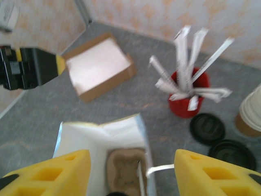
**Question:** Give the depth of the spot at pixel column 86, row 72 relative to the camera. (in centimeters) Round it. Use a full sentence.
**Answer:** The estimated depth of the spot at pixel column 86, row 72 from the camera is 57 centimeters.

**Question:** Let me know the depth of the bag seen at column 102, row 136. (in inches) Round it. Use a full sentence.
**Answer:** Relative to the camera, the bag seen at column 102, row 136 sits at a depth of 10 inches.

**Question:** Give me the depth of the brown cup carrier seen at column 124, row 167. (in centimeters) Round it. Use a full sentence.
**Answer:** The brown cup carrier seen at column 124, row 167 appears at a camera distance of 41 centimeters.

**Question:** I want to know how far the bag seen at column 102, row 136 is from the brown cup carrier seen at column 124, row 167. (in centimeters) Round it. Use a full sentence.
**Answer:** Measured point to point, the bag seen at column 102, row 136 and the brown cup carrier seen at column 124, row 167 are 19 centimeters apart.

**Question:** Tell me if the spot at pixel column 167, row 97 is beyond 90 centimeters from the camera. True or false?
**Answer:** false

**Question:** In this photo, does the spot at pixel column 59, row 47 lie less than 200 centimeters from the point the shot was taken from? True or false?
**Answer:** true

